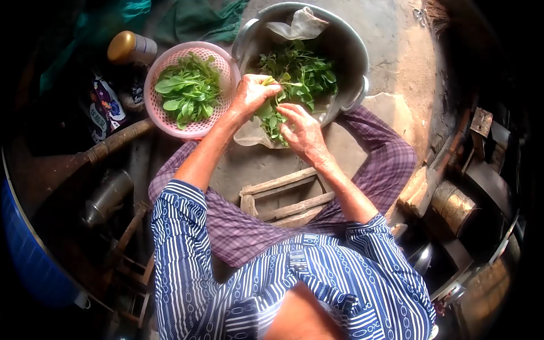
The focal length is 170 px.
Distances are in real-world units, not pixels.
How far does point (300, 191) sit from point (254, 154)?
11.51 inches

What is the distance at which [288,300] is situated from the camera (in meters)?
0.19

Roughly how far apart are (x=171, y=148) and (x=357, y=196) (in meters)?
0.79

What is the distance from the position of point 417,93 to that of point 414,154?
74.3 centimetres

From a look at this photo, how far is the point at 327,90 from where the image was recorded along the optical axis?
1.743ft

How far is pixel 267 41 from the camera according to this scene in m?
0.43

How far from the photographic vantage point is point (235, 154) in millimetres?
717

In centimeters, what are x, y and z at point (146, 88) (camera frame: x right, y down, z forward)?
(-38.7, -28.4, 41.4)

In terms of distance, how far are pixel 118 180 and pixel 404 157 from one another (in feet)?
3.81

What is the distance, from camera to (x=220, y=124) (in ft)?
0.85

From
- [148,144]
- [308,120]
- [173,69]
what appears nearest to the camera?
[308,120]

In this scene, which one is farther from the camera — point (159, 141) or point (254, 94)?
point (159, 141)

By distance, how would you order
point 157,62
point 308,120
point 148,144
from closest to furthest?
point 308,120 < point 157,62 < point 148,144

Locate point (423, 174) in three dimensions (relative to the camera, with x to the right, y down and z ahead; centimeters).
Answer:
(108.1, -0.9, 81.5)

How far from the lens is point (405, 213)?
97.1 centimetres

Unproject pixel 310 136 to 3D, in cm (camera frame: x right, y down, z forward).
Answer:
(7.7, -6.7, 28.6)

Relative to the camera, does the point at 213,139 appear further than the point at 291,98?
No

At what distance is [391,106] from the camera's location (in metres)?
0.64

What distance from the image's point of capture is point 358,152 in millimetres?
771

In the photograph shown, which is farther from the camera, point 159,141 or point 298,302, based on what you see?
point 159,141

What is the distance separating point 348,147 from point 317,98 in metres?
0.31

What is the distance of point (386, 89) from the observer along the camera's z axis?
0.62 m

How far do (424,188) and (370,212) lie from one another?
1.04 meters
